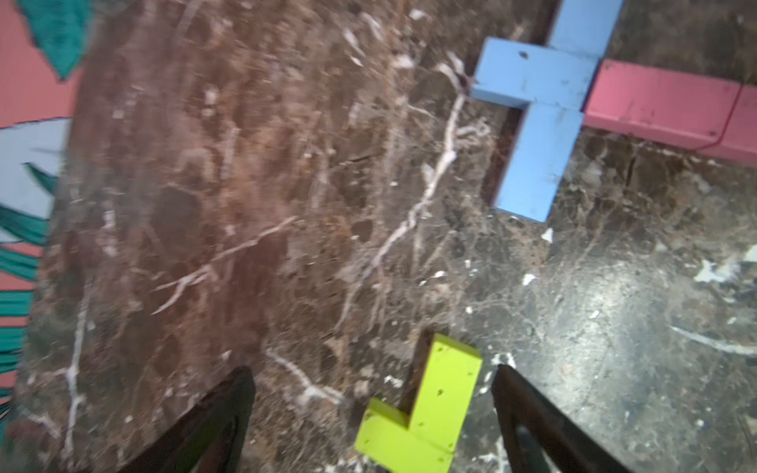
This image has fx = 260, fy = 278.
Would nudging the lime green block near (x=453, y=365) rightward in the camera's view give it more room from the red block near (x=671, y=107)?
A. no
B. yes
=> A. no
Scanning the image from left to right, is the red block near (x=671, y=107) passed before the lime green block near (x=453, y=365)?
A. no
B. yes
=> A. no
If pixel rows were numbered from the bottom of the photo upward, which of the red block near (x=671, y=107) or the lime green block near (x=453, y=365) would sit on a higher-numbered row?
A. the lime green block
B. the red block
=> B. the red block
